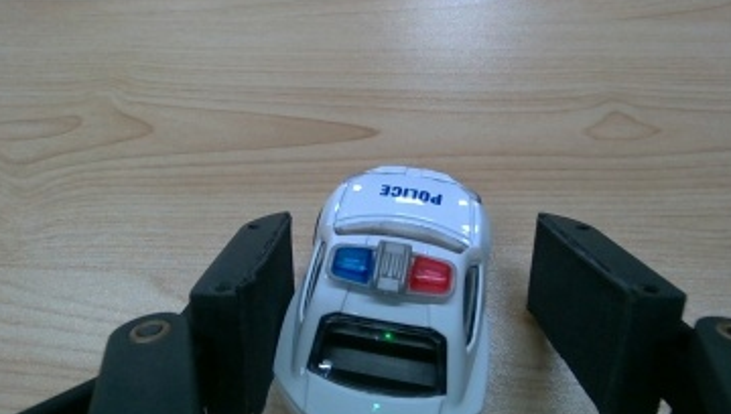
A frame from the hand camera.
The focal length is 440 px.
The point at <179, 285> or the wooden table @ <149, 78>: which one is nearer the camera?
=> Pretty sure it's the point at <179, 285>.
Where along the depth axis is the point at <315, 100>, counting from the camera? In m, please.
=> The depth is 0.145 m.
Measure the straight-line distance from the point at <315, 100> to the point at <104, 329>. In m, please.
=> Looks like 0.089 m.
Is the point at <236, 3> further away from the camera than the white toy police car @ <392, 321>? Write 1 for yes and 0 for no.
=> 1
Can you tell me which is farther away, the point at <498, 33> or the point at <104, 329>?
=> The point at <498, 33> sits farther back.
